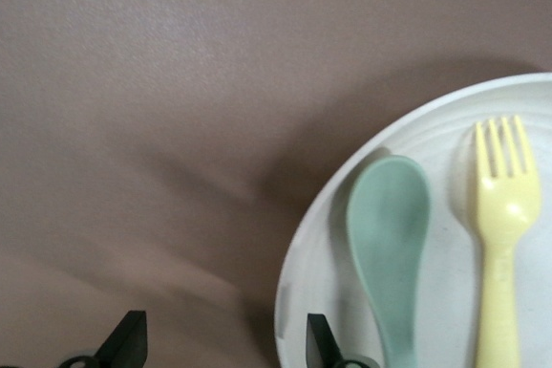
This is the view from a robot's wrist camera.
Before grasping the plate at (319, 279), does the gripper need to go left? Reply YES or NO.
NO
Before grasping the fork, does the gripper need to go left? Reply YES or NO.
NO
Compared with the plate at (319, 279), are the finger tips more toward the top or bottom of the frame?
Bottom
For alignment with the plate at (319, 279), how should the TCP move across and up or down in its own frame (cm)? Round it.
Right: 4 cm and up: 2 cm
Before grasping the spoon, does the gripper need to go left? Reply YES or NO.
NO
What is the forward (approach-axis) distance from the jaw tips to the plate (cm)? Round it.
About 2 cm
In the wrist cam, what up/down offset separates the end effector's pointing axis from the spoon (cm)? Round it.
Up: 6 cm
